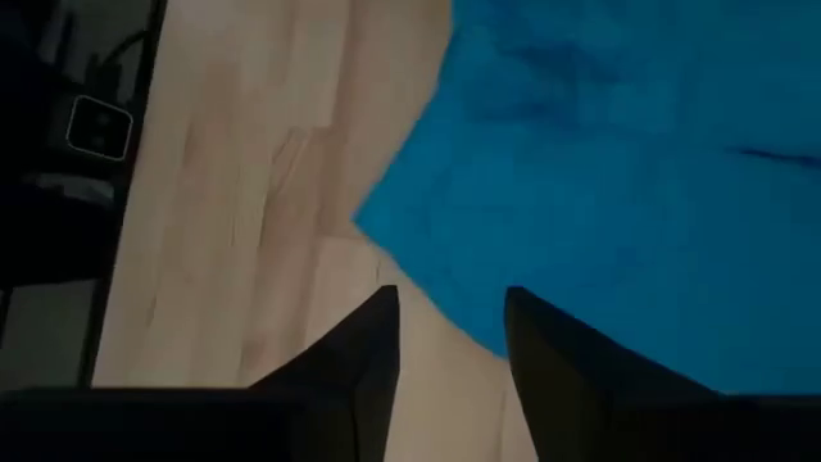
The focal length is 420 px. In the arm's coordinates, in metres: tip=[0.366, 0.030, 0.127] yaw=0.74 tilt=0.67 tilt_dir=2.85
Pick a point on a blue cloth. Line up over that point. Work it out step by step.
Blue cloth: at (603, 179)
Going straight down, the gripper lands at: (518, 310)
Error right in the image ≈ 0.049 m
Error up in the image ≈ 0.070 m
Image right, in the arm's axes = (cos(yaw), sin(yaw)) = (cos(0.74), sin(0.74)) = (0.738, 0.674)
Image up, in the arm's axes = (-sin(yaw), cos(yaw)) = (-0.674, 0.738)
Move = error right · image right + error up · image up = 0.049 · (0.738, 0.674) + 0.070 · (-0.674, 0.738) = (-0.011, 0.085) m
Target = tip + move = (0.366, 0.030) + (-0.011, 0.085) = (0.355, 0.115) m
Distance to move = √((-0.011)² + 0.085²) = 0.086 m
Lined up already (within 0.02 m)? 0.086 ≥ 0.02, so no
